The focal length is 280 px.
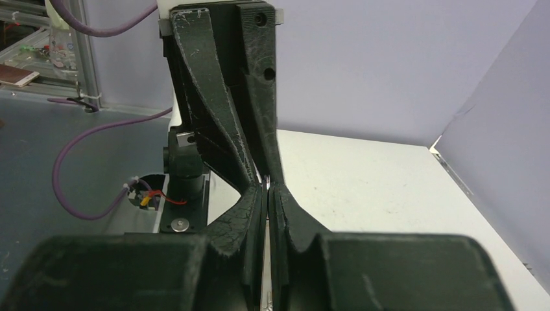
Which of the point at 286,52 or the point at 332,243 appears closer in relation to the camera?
the point at 332,243

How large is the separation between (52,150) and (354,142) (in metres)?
0.754

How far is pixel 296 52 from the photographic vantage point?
27.12 inches

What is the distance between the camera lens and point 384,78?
2.519 feet

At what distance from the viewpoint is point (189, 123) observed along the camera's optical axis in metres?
0.209

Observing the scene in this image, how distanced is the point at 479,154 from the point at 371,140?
298 mm

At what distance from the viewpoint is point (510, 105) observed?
72.0 centimetres

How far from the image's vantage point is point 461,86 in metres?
0.812

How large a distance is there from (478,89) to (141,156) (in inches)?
36.50

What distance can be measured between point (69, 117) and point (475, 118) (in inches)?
42.60

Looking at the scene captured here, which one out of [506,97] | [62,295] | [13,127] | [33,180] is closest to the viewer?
[62,295]

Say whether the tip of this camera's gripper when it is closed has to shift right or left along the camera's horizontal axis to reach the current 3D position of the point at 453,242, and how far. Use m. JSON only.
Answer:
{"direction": "right", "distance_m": 0.024}

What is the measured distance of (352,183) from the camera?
0.705 metres

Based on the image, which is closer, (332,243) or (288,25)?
(332,243)

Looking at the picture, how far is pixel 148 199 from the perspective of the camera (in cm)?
51.0

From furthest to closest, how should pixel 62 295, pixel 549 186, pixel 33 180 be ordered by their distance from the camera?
pixel 549 186 > pixel 33 180 > pixel 62 295

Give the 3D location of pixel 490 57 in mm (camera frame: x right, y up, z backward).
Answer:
(594, 267, -758)

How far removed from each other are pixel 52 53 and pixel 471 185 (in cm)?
121.5

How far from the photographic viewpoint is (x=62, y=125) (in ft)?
2.056

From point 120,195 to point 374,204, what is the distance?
54.2cm

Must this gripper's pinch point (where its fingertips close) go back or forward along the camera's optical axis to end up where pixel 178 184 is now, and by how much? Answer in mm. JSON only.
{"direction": "forward", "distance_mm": 360}

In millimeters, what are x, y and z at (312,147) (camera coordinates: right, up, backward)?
(109, 21, -785)

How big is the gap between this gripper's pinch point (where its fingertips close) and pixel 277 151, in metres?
0.025

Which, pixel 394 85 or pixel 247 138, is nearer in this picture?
pixel 247 138

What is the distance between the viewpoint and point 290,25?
64.5 centimetres

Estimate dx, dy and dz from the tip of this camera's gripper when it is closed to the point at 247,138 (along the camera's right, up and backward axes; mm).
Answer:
(-13, 28, -30)

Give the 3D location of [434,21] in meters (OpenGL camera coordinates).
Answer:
(0.392, 0.325, -0.677)
